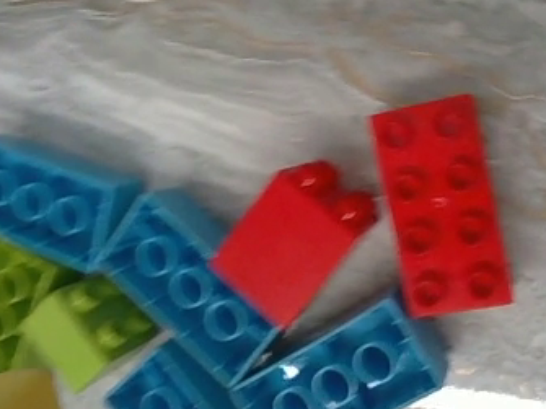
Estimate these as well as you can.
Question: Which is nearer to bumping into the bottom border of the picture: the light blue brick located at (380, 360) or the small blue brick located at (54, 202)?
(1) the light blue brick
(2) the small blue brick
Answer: 1

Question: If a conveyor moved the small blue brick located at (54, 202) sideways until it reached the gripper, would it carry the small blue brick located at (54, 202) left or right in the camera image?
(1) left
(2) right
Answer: 2

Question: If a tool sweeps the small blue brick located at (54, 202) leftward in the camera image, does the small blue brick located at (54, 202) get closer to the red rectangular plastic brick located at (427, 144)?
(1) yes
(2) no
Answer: 2

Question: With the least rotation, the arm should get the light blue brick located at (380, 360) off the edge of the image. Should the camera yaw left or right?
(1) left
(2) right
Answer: 1

